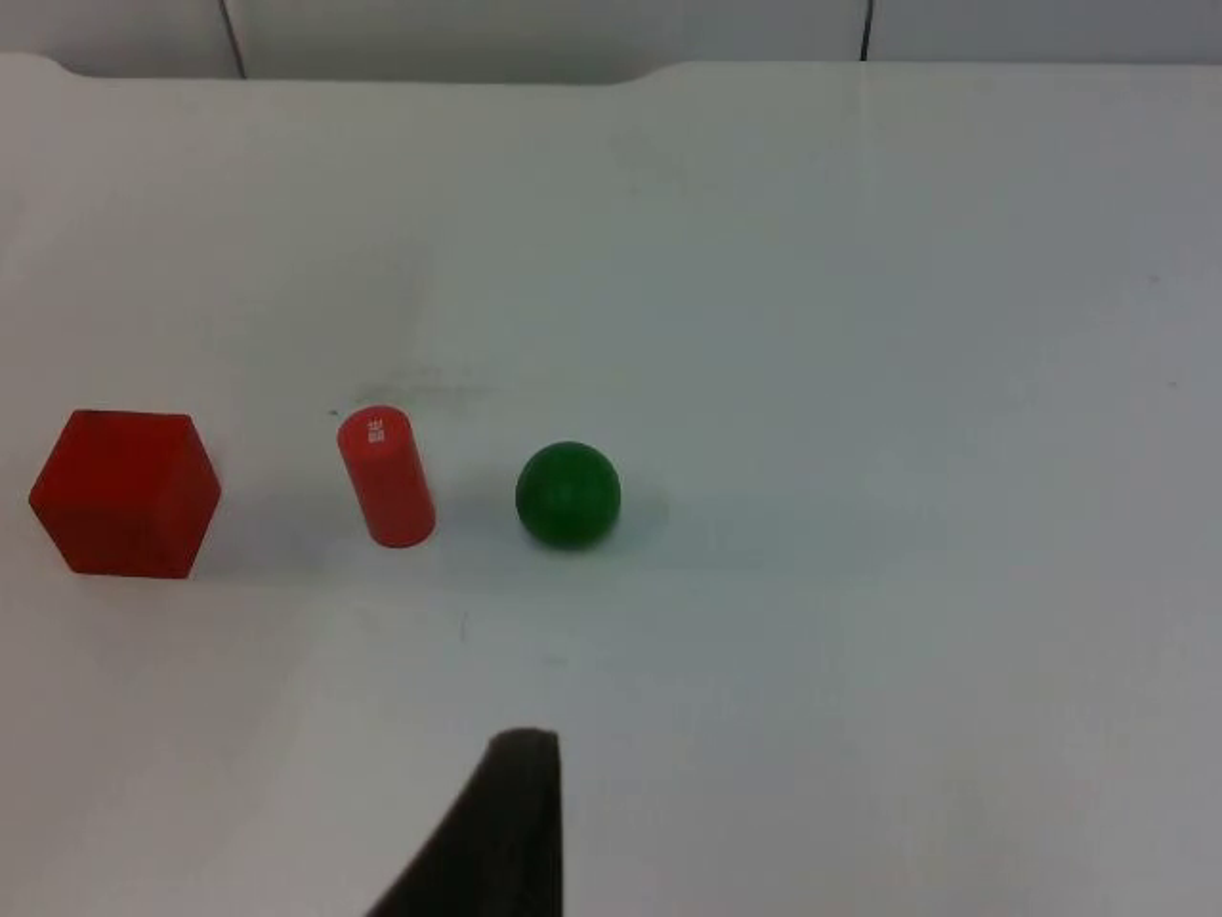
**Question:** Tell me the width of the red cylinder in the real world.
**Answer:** 2.7 centimetres.

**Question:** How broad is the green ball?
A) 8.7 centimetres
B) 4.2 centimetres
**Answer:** B

